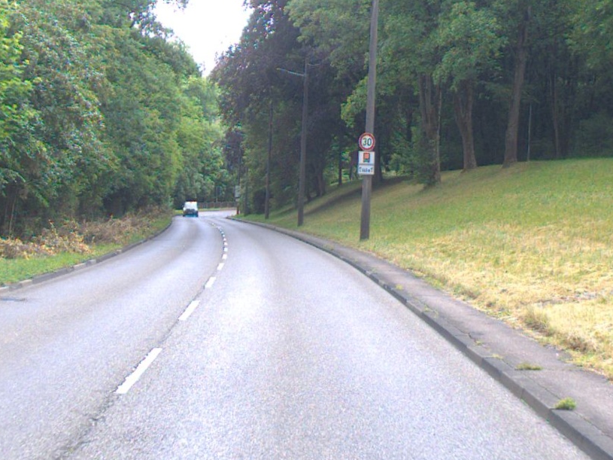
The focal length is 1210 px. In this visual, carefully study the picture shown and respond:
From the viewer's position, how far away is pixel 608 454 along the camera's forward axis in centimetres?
747

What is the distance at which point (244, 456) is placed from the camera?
24.7 ft

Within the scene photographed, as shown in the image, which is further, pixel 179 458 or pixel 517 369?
pixel 517 369

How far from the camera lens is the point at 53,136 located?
3417 cm

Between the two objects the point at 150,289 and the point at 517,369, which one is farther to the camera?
the point at 150,289

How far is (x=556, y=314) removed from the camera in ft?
48.4

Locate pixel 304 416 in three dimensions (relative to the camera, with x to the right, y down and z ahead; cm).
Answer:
(-2, 131, 900)

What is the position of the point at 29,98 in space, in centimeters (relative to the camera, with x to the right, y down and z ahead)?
(-731, -332, 3217)

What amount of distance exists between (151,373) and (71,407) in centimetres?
205

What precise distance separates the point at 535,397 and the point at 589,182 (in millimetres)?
31206

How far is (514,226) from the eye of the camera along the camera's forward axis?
33013mm

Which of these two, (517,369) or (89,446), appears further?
(517,369)

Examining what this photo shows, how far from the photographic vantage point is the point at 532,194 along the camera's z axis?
40.6 meters

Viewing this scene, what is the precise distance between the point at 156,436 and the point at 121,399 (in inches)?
57.9

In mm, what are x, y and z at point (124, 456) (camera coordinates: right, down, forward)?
(-1137, 1346, 7623)

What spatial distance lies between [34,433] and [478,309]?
32.4ft

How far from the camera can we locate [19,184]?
121 feet

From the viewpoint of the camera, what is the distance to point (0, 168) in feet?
102

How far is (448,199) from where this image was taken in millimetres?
52485

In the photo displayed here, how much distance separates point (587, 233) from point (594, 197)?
7459mm

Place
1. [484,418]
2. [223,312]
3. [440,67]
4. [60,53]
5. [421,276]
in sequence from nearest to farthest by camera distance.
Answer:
[484,418] → [223,312] → [421,276] → [60,53] → [440,67]

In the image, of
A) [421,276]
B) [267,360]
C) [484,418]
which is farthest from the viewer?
[421,276]

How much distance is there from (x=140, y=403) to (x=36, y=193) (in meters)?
31.2
